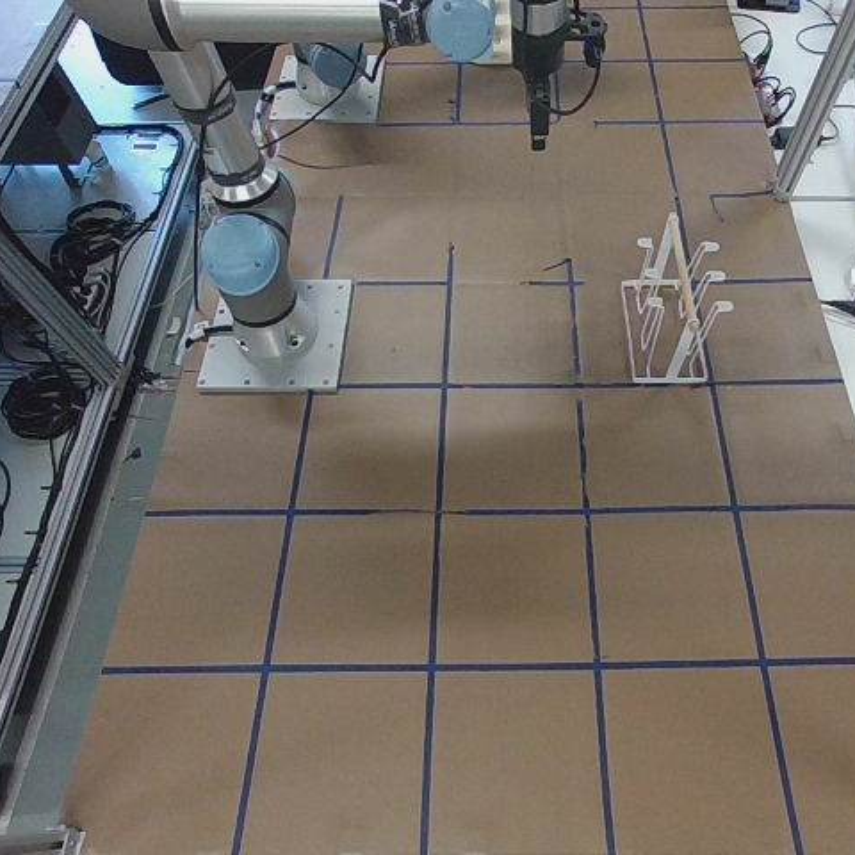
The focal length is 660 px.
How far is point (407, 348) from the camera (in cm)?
122.2
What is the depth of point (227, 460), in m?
1.109
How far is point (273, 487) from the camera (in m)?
1.086
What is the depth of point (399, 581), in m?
1.006
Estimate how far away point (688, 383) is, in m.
1.178
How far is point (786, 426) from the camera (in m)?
1.131
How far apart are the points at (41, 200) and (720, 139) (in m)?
2.306
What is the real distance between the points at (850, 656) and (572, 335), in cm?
68.2
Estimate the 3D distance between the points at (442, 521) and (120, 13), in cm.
75.8
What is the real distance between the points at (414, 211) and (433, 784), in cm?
106.8
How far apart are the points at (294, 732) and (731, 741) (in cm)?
59.7
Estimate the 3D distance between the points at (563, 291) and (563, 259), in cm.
8.7
